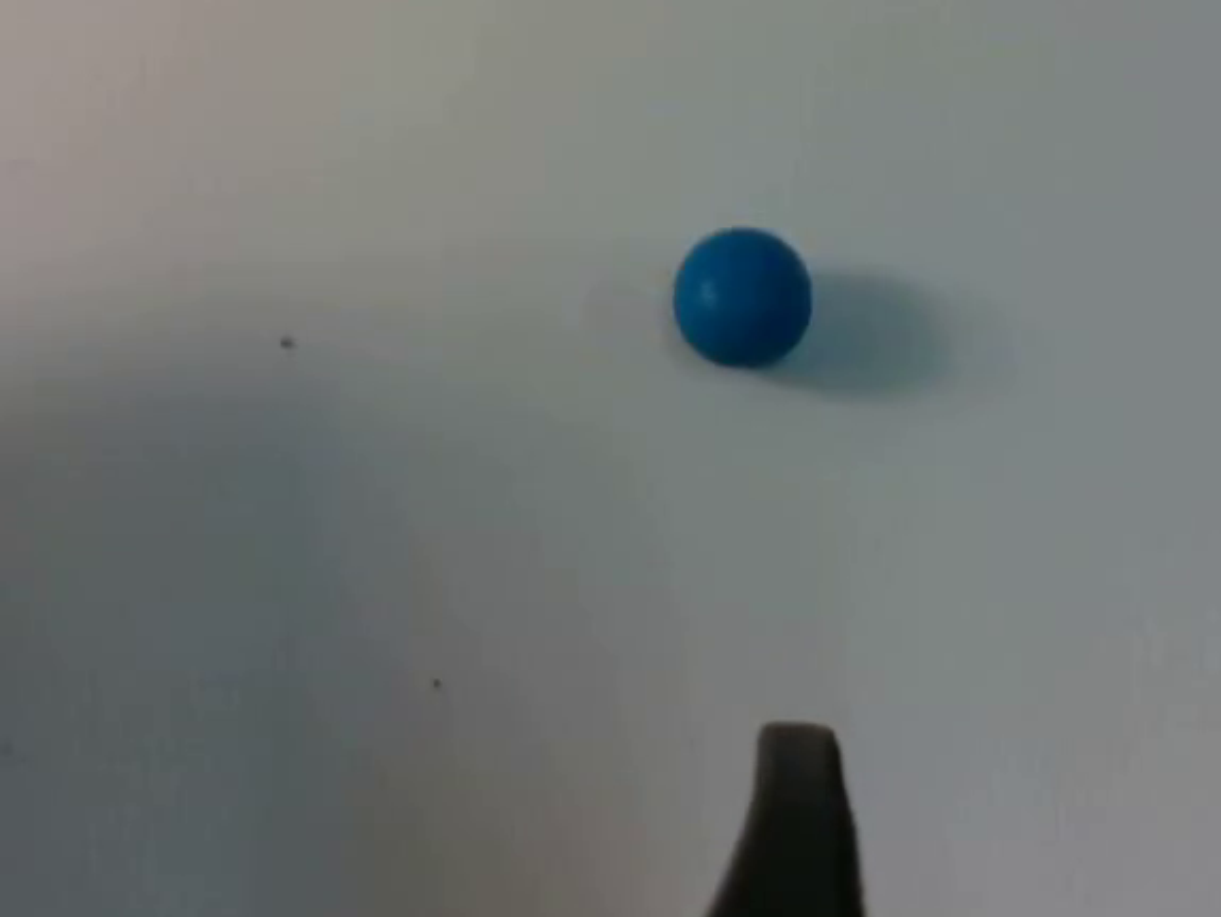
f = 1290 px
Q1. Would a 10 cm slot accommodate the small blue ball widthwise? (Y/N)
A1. Y

